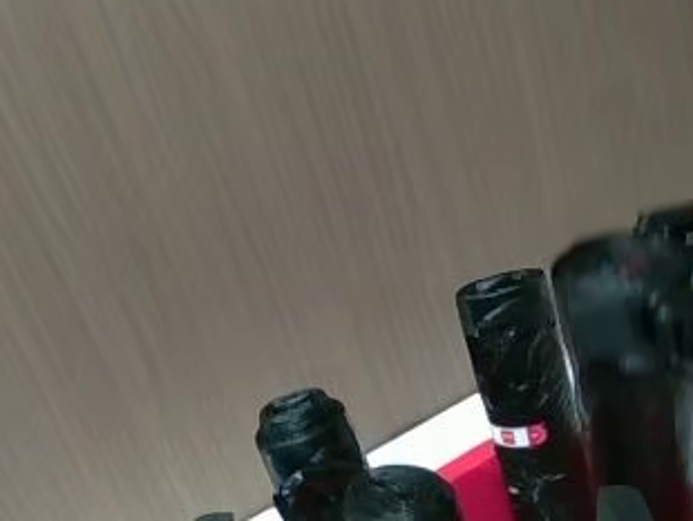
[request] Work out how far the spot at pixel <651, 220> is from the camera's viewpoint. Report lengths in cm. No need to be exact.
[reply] 32 cm
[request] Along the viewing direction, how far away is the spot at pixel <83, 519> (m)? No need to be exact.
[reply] 0.56 m
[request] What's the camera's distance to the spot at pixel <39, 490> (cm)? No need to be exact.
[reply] 54 cm
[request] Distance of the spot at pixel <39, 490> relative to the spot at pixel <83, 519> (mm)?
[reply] 35 mm
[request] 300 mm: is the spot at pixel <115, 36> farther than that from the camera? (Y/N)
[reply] Y
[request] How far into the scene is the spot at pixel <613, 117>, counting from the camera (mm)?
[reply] 670 mm
